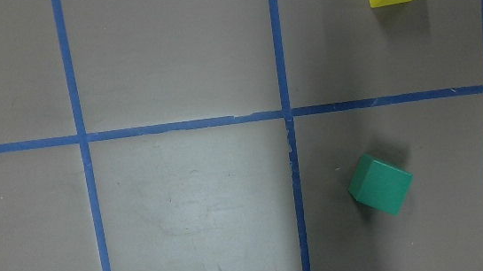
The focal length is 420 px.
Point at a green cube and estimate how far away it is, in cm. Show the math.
Location: (379, 186)
Edges: (370, 206), (388, 165)
Apparent span = √((388 − 370)² + (206 − 165)²) = 45 px
Real span ≈ 4.8 cm
Distance from the camera = focal length × real span / apparent span = 420 × 4.8 / 45 = 44.8 cm
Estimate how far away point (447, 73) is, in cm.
47.6
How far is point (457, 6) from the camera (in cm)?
46.3
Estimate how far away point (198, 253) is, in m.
0.501
